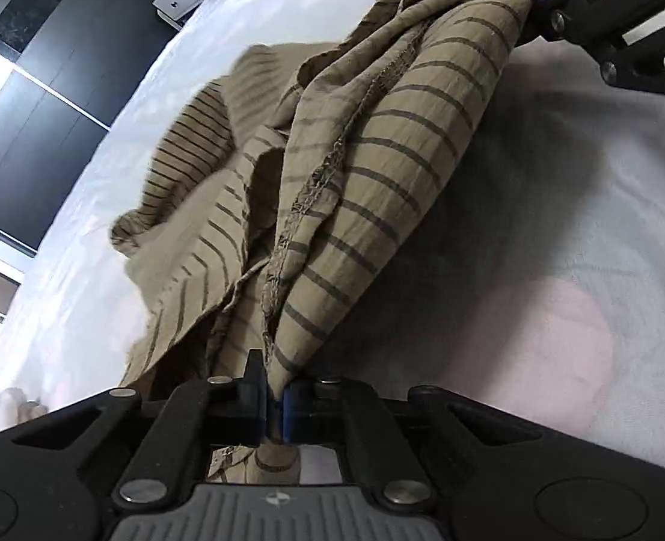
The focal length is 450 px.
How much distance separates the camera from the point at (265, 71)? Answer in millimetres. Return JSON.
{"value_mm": 331}
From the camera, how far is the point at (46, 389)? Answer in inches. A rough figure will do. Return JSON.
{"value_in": 20}
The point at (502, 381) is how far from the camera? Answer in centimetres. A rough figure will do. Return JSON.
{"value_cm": 16}
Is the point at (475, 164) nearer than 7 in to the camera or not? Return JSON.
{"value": false}
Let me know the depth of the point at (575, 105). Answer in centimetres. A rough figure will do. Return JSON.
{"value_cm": 19}
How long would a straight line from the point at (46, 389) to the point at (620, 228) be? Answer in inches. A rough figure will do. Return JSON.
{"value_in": 25}
